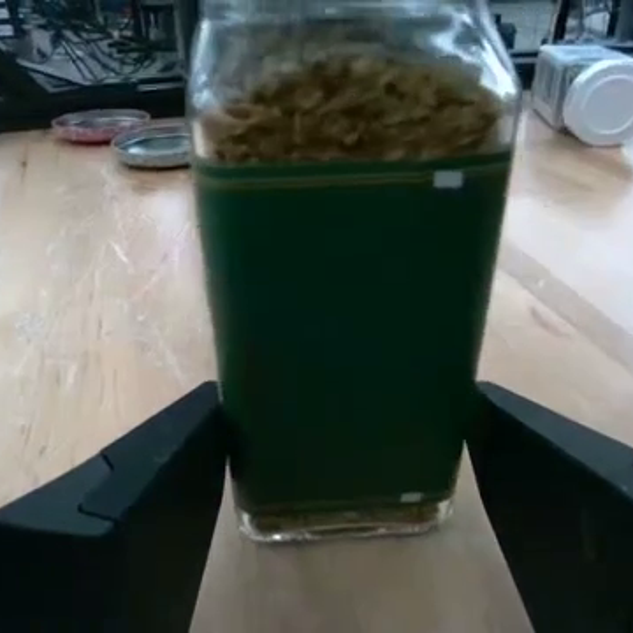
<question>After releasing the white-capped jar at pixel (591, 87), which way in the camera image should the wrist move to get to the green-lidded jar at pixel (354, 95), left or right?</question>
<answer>left</answer>
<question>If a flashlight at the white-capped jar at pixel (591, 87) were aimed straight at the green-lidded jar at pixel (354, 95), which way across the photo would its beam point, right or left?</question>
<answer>left</answer>
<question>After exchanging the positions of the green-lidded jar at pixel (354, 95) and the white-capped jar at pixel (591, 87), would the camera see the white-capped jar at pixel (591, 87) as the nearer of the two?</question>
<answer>yes</answer>
